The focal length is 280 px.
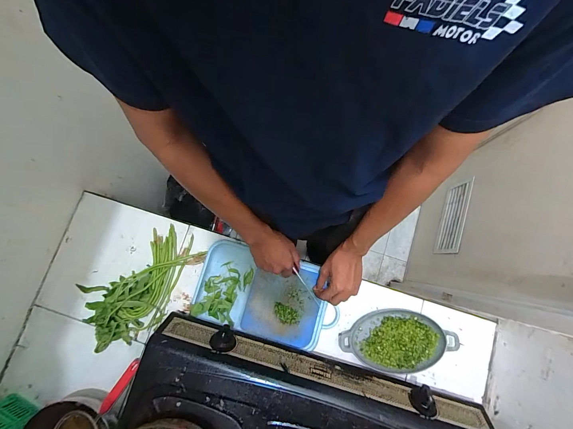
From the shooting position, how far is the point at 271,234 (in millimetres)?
561

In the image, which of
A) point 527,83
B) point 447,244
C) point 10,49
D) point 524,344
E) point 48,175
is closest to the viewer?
point 527,83

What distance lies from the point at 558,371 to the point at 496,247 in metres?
0.439

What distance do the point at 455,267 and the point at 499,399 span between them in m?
0.508

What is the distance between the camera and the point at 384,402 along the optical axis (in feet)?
1.744

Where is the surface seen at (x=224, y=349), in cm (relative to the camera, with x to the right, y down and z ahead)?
(-12.5, 27.4, 56.0)

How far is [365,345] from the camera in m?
0.631

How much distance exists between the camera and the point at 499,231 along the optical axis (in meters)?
0.861

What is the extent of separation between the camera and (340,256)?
57.5cm

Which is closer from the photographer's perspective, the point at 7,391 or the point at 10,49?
the point at 10,49

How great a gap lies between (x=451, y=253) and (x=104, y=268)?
1.147 m

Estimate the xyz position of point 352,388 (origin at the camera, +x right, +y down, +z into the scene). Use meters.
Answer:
(0.131, 0.346, 0.550)

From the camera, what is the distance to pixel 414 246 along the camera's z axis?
4.563 ft

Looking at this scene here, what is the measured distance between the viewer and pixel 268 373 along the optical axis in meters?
0.541

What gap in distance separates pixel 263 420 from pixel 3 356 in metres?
0.605

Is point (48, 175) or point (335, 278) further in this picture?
point (48, 175)

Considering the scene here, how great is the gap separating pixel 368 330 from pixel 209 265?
40.3 centimetres

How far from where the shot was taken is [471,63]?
189mm

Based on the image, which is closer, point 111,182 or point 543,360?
point 543,360

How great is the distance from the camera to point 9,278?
59.0 centimetres

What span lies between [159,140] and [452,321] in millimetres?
717

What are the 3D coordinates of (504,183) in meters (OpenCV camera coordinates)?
(0.714, -0.101, 0.904)

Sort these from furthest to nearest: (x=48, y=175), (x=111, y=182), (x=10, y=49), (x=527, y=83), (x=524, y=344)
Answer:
(x=111, y=182), (x=48, y=175), (x=524, y=344), (x=10, y=49), (x=527, y=83)
